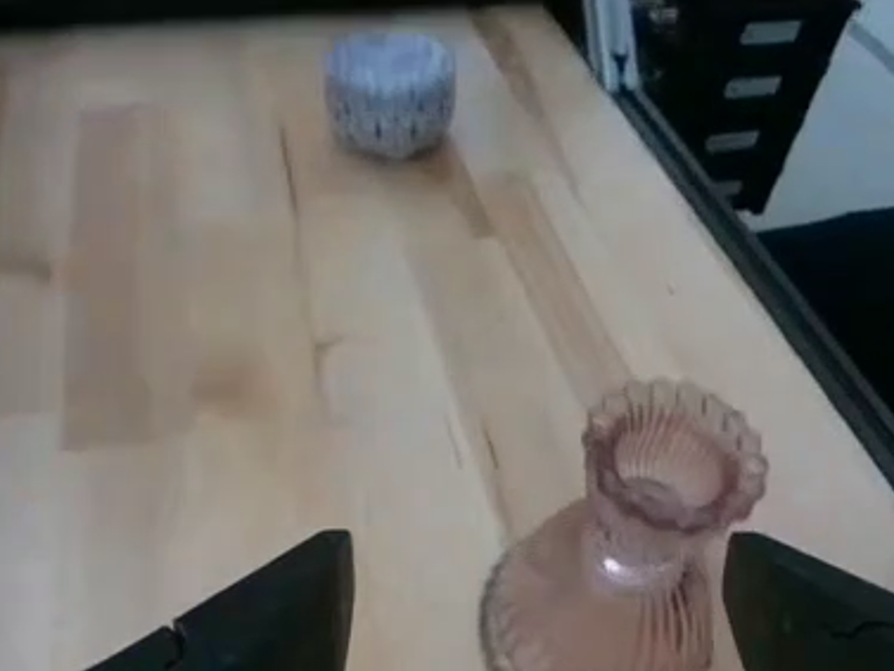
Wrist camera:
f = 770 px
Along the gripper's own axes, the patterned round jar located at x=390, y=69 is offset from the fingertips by 2.0 inches to the left, 3.6 inches up and 11.8 inches forward.
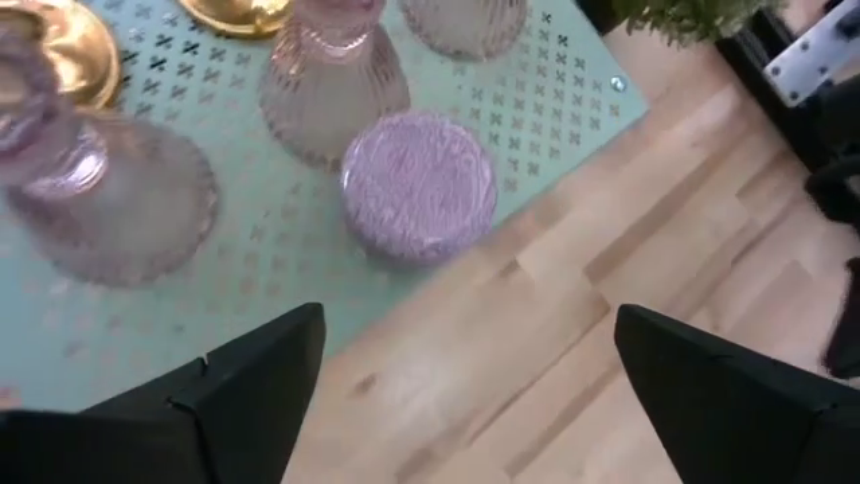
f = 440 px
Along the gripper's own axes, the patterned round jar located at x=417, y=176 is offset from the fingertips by 0.6 inches to the left, 0.9 inches up and 2.6 inches forward.
